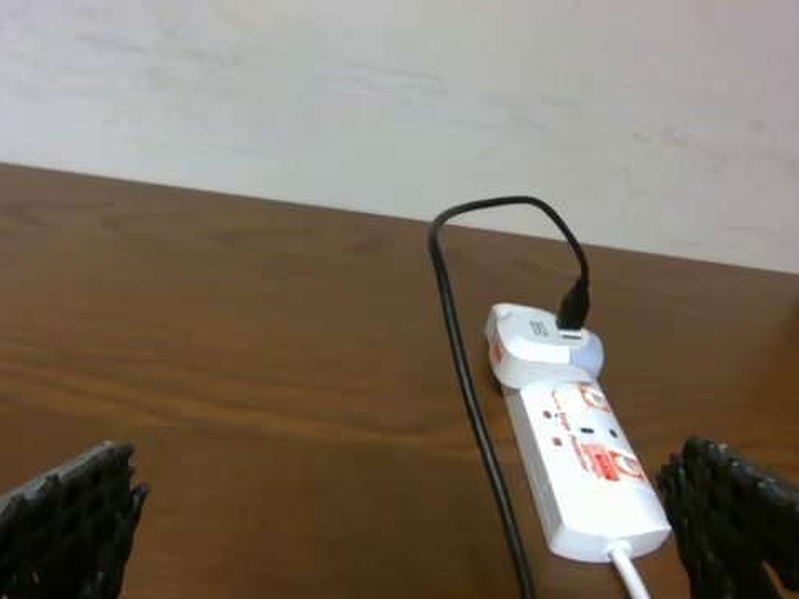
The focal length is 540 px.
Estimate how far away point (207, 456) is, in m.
0.294
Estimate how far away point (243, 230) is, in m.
0.533
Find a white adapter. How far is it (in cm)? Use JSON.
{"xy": [596, 498], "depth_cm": 28.0}
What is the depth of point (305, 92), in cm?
55.9
